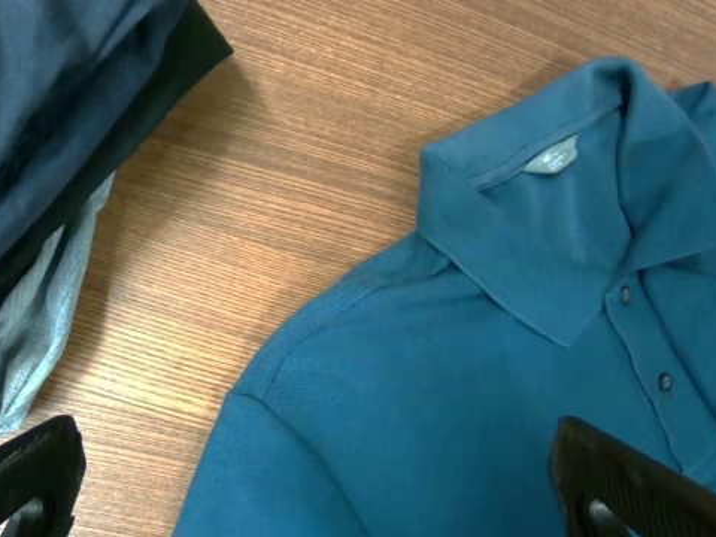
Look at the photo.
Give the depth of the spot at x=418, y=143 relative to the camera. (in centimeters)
29.3cm
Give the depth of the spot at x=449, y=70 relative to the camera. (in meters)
0.303m
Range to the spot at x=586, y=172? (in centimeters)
31.4cm
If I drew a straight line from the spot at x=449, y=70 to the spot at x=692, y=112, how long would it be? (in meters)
0.166m
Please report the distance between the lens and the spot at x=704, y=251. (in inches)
12.7in
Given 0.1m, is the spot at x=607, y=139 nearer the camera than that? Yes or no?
No
